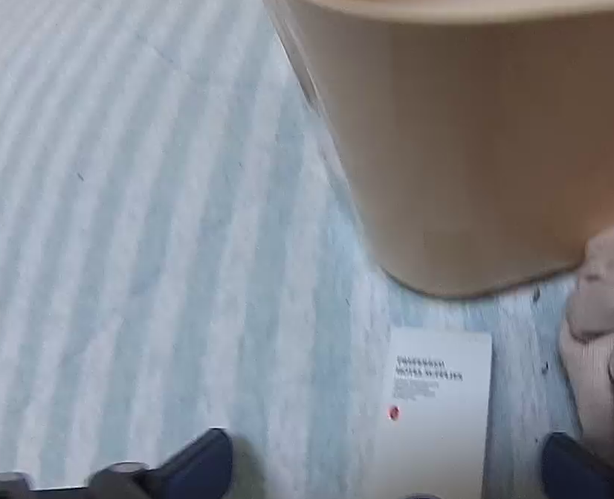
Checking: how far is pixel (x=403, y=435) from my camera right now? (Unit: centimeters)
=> 15.7 cm
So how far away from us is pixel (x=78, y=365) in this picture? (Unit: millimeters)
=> 193 mm
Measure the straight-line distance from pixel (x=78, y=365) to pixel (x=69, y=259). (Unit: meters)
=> 0.050 m
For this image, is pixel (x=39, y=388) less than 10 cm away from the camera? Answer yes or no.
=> no
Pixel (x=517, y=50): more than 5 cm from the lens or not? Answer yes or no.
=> yes
